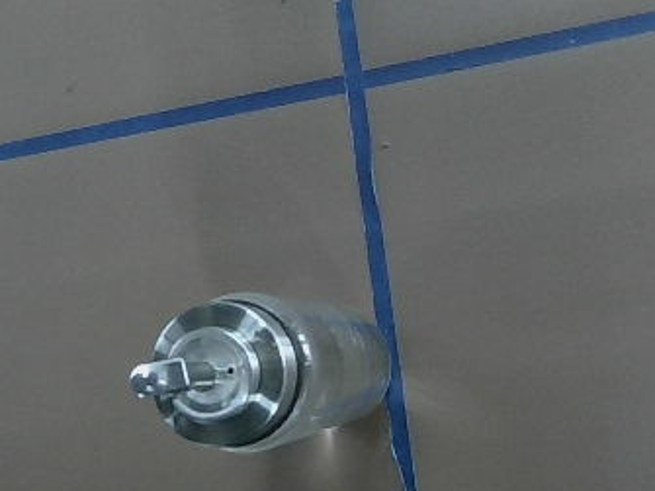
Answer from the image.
Is the metal cap small enough across to fit a 3.1 centimetres opening? Nope
what is distance of the metal cap to the camera
In cm, please. 30.9
